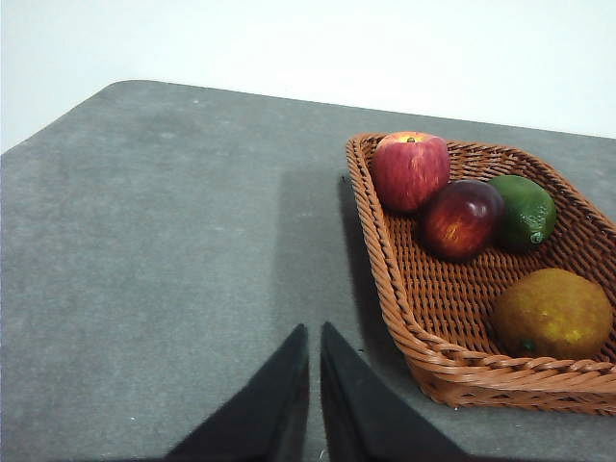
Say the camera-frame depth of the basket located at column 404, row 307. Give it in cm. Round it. 22 cm
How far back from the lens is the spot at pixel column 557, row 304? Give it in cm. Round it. 25 cm
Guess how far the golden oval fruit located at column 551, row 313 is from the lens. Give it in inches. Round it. 10 in
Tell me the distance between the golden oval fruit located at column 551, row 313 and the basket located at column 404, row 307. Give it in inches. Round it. 4 in
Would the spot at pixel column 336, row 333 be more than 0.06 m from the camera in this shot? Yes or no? Yes
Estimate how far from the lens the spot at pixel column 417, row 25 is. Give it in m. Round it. 0.66 m
